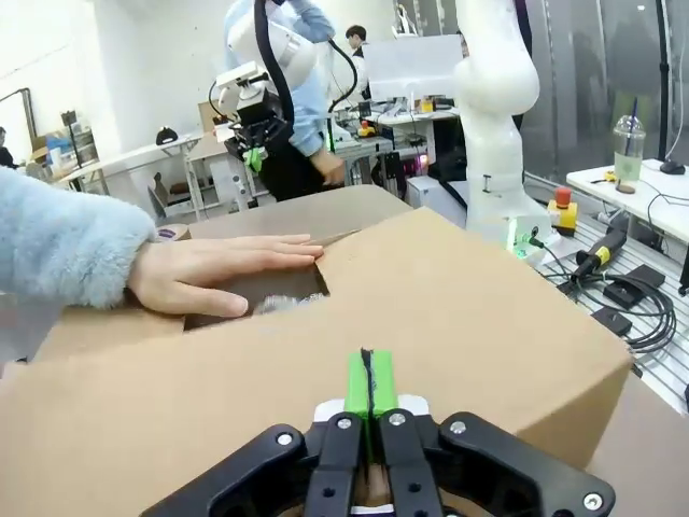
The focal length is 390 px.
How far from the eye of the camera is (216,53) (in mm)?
4263

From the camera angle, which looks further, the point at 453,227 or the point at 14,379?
the point at 453,227

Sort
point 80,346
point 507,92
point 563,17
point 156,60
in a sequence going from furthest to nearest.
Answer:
point 156,60 → point 563,17 → point 507,92 → point 80,346

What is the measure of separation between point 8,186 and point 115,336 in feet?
0.615

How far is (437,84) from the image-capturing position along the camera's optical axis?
203.0 cm

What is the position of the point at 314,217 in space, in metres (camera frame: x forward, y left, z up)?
(0.674, 0.048, 0.081)

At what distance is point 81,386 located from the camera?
19.0cm

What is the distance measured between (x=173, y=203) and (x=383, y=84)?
2.756m

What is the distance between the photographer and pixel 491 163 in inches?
25.49

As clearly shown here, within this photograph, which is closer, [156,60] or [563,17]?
[563,17]

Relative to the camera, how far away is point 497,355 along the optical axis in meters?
0.176

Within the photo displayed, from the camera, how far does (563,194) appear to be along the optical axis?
2.549ft

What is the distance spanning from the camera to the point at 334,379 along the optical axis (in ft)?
0.598

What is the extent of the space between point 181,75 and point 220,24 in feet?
2.725

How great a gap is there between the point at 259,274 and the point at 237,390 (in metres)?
0.165

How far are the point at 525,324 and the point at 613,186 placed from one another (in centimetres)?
92.6

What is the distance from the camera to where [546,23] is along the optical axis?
255.8 cm

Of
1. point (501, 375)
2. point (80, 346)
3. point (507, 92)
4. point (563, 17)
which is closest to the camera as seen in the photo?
point (501, 375)

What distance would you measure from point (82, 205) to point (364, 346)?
0.274m

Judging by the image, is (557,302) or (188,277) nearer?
(557,302)

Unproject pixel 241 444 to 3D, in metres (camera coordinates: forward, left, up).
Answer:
(0.153, 0.044, -0.078)

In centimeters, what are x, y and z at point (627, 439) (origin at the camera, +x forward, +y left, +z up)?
(20.8, -20.6, -12.7)

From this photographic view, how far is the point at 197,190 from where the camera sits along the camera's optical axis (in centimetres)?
351.1
